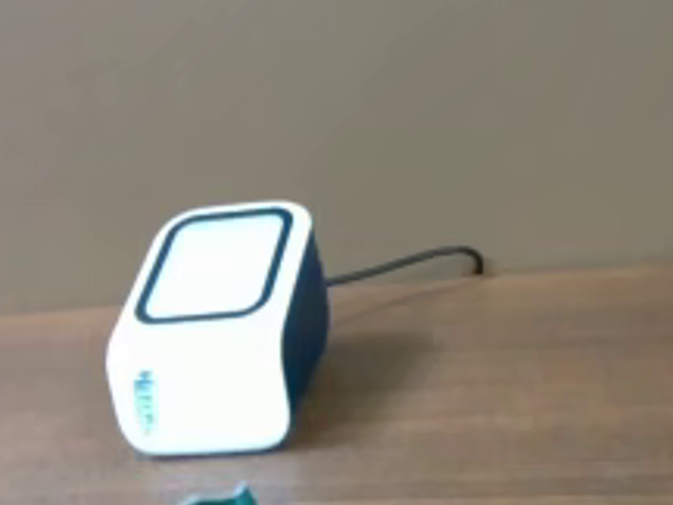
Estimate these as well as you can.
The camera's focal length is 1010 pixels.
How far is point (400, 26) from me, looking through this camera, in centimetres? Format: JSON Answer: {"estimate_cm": 59.1}
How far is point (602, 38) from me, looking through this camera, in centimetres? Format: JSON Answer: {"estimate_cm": 55.9}
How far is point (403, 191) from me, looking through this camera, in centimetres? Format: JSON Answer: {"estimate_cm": 63.4}
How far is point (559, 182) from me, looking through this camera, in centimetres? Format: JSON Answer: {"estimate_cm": 60.2}
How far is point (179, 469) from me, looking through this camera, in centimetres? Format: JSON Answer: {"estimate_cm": 50.9}
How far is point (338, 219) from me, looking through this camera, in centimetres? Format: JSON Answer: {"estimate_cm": 65.4}
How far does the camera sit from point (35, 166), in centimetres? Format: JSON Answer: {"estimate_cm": 69.8}
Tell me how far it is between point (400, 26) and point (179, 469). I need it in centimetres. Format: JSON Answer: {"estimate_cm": 27.4}
